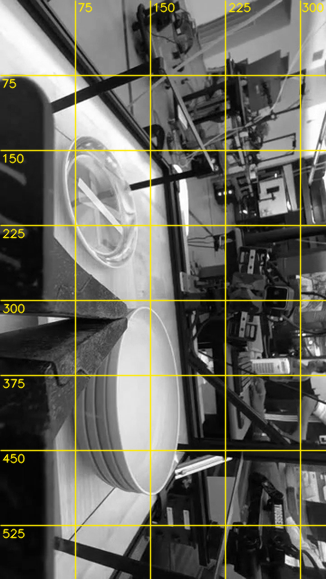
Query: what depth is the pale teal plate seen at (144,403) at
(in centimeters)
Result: ~38.1 centimetres
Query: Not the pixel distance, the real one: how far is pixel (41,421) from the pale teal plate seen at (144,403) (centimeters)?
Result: ~36.6 centimetres
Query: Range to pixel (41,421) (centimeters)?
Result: ~3.8 centimetres
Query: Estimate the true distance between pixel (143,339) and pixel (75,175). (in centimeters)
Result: ~21.8 centimetres
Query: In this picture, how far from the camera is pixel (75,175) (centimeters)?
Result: ~32.8 centimetres
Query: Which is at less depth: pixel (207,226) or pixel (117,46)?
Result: pixel (117,46)
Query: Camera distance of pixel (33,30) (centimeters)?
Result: ~36.3 centimetres
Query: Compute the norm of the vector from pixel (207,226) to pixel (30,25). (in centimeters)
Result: ~430.3 centimetres
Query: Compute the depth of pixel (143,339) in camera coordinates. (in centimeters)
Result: ~39.5 centimetres
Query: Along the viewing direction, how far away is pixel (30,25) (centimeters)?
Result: ~36.0 centimetres
